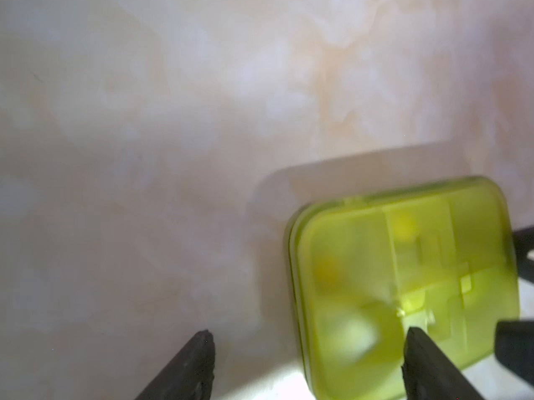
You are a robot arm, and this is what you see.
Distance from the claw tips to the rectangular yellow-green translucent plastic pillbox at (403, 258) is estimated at five centimetres.
